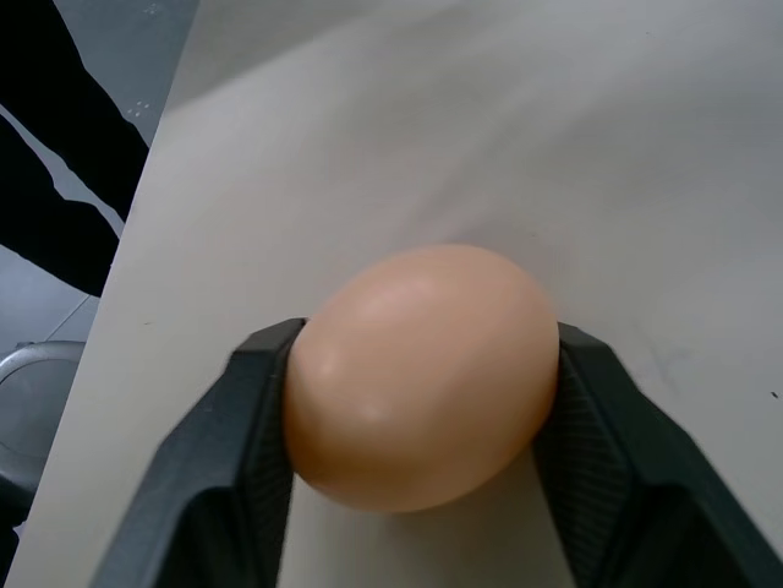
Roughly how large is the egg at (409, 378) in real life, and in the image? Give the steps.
Actual size: about 4.2 cm
Edges: (286, 378), (556, 378)
Apparent size = 556 - 286 = 270 px
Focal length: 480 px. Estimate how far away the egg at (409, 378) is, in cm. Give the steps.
Depth = focal length * actual size / apparent size = 480 * 4.2 / 270 = 7.5 cm
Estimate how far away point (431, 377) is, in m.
0.068
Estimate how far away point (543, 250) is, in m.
0.108
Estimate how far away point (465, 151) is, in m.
0.131
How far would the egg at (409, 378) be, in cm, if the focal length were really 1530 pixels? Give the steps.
Depth = focal length * actual size / apparent size = 1530 * 4.2 / 270 = 23.8 cm
